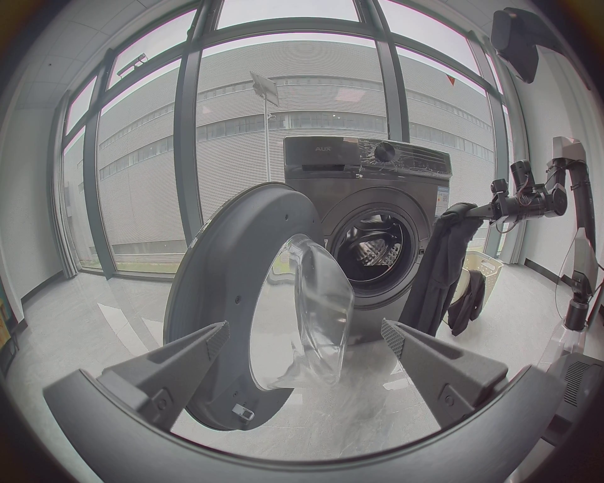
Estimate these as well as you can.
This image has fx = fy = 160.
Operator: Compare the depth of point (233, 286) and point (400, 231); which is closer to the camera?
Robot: Point (233, 286) is nearer.
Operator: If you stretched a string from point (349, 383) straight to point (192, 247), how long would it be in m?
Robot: They're about 0.721 meters apart.
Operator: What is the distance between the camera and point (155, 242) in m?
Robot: I'd estimate 1.134 meters.
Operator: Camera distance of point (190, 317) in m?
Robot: 0.113 meters, roughly.
